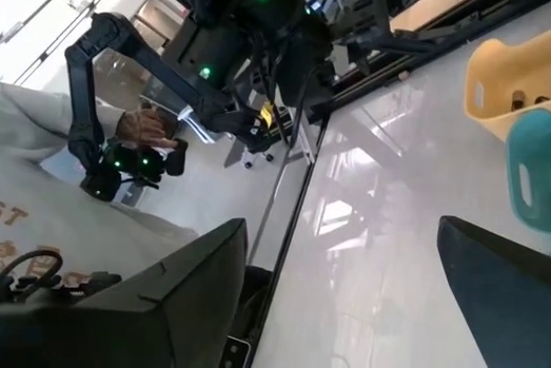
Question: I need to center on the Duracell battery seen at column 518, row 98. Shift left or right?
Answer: Right.

